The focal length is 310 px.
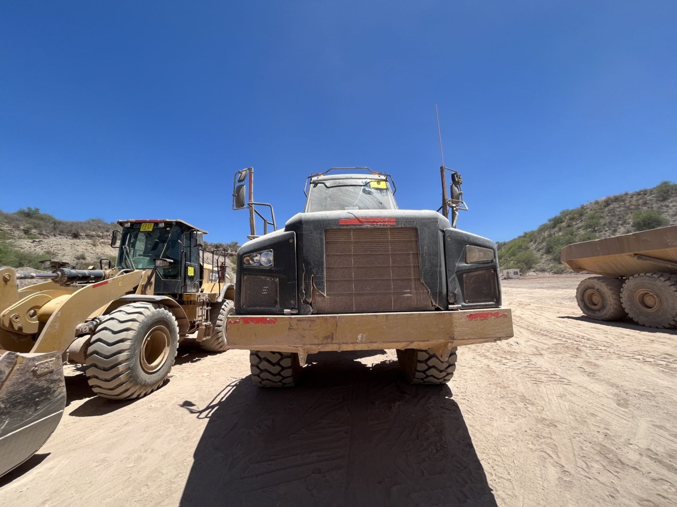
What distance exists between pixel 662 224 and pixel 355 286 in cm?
3614

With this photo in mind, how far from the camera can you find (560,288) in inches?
643

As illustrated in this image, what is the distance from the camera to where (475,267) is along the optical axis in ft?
8.50

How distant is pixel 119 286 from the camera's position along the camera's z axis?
477 centimetres

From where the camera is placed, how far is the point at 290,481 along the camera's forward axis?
7.68 feet

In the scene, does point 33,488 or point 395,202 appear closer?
point 33,488

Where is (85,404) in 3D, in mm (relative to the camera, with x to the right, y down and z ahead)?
(-3264, 1949, 4023)

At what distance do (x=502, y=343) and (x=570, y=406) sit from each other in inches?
120

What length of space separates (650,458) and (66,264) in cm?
807

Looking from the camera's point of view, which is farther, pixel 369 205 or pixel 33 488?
pixel 369 205

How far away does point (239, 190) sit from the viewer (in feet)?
12.8

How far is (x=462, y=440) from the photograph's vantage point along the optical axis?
283 cm

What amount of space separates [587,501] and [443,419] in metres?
1.27

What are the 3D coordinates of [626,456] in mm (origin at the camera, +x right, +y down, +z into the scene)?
(2342, 1656, 2537)

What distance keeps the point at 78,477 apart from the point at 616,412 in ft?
16.6

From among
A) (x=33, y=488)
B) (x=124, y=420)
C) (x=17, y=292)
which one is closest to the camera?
(x=33, y=488)

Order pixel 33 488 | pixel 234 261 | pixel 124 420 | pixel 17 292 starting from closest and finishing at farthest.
pixel 33 488
pixel 124 420
pixel 17 292
pixel 234 261

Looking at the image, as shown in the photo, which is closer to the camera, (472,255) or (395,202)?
(472,255)

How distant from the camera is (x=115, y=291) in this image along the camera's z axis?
4684mm

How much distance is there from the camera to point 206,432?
10.3 feet

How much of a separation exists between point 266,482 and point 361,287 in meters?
1.63

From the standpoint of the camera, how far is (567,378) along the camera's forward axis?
429 cm

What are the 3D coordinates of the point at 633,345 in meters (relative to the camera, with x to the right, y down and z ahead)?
(5.39, 1.69, 5.70)
